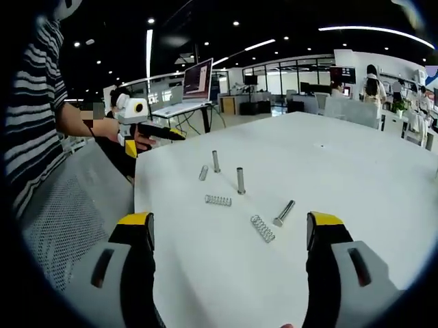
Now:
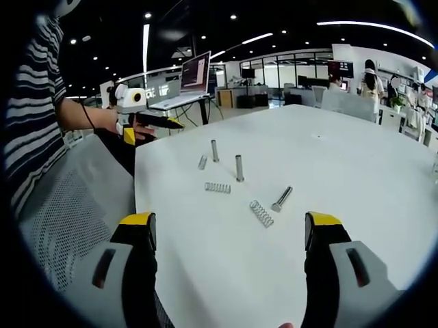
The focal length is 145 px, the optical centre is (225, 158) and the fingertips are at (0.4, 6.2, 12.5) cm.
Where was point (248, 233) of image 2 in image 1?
[248, 248]
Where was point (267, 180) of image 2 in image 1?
[269, 192]
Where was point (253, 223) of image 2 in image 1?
[254, 237]
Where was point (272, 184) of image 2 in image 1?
[274, 196]
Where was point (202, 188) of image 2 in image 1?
[202, 200]
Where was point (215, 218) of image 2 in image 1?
[216, 231]
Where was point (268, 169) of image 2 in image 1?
[270, 180]
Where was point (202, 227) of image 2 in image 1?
[202, 240]
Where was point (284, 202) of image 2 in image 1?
[286, 217]
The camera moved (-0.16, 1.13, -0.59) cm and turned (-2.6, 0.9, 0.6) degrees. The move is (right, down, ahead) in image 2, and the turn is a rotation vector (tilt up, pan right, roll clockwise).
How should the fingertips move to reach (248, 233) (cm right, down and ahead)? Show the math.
In image 1: (248, 248)
Lens distortion: too large to triangulate
Estimated depth: about 19.7 cm
Right of the camera: about 3.5 cm
Down from the camera: about 11.4 cm
From the fingertips = (right, down, depth) - fingertips = (3.5, 11.4, 19.7) - (0.4, 6.2, 12.5) = (3.1, 5.2, 7.2) cm
Between the fingers? no
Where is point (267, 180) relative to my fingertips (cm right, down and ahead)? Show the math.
In image 1: (269, 192)
Lens distortion: small
Corrected for the turn = (269, 192) rotated by (2.6, -0.9, -0.6) degrees = (266, 185)
Shift in y = 185 - 180 = 5 px, too small to triangulate
Estimated depth: about 31.8 cm
Right of the camera: about 9.7 cm
Down from the camera: about 4.9 cm
From the fingertips = (right, down, depth) - fingertips = (9.7, 4.9, 31.8) - (0.4, 6.2, 12.5) = (9.3, -1.3, 19.3) cm
Between the fingers? no
